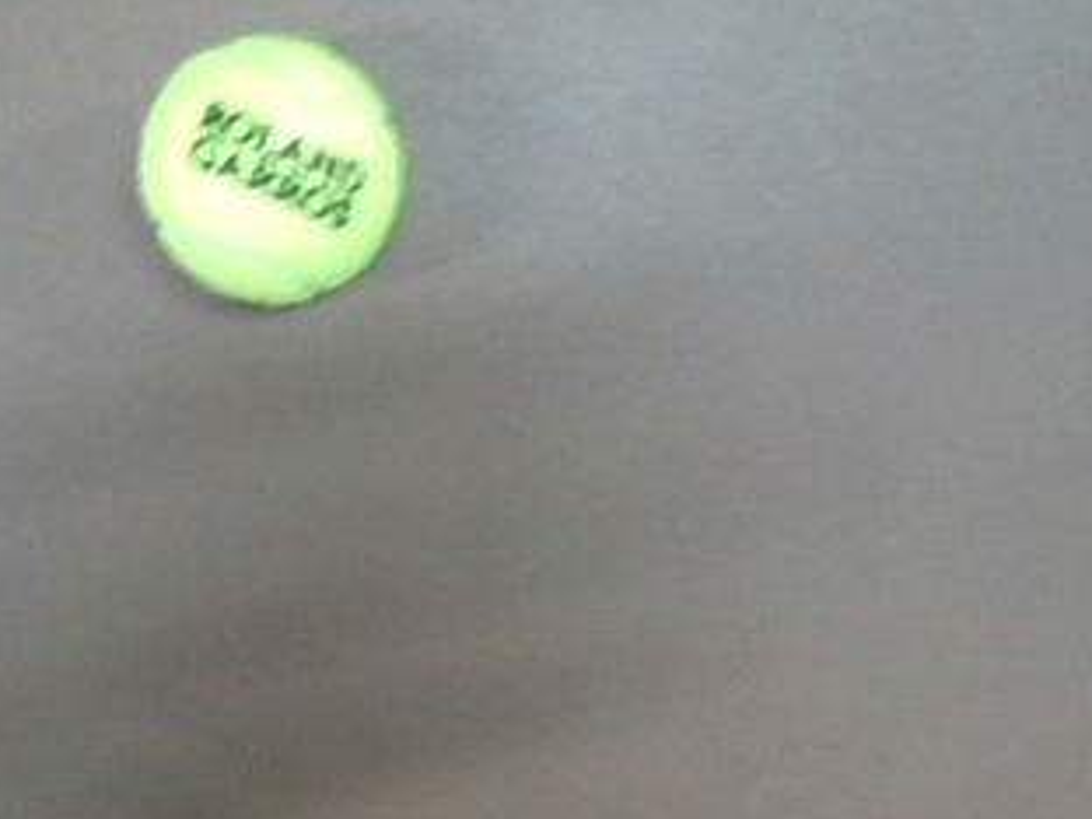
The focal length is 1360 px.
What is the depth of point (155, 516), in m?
0.42
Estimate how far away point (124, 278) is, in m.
0.40
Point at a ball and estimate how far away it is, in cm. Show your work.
Pixel: (271, 169)
Edge pixels: (227, 43), (311, 295)
Size in the image = √((311 − 227)² + (295 − 43)²) = 266 px
Real size ≈ 6.6 cm
Depth = focal length × real size ÷ size in the image = 1360 × 6.6 ÷ 266 = 33.7 cm
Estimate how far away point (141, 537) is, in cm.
41.9
